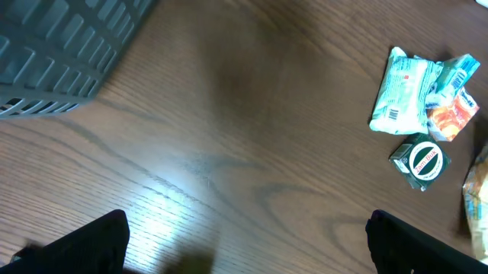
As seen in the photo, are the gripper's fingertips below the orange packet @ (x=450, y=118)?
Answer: Yes.
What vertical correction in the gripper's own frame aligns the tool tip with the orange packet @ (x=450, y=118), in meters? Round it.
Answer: Move the gripper 0.06 meters down.
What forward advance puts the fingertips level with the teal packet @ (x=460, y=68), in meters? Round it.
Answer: 0.27 meters ahead.
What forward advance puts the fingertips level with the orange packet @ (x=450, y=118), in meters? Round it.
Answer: 0.26 meters ahead.
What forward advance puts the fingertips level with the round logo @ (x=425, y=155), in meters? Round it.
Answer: 0.24 meters ahead.
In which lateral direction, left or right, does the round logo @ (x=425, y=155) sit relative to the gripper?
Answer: Right, judging by the image.
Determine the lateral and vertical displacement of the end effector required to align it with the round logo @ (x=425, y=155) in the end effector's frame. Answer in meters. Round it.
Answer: You'd move 0.26 meters to the right and 0.11 meters down.
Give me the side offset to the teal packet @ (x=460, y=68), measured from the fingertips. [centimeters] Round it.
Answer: Estimate: 29 centimeters to the right.
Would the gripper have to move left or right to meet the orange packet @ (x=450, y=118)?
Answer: Confirmed: right.
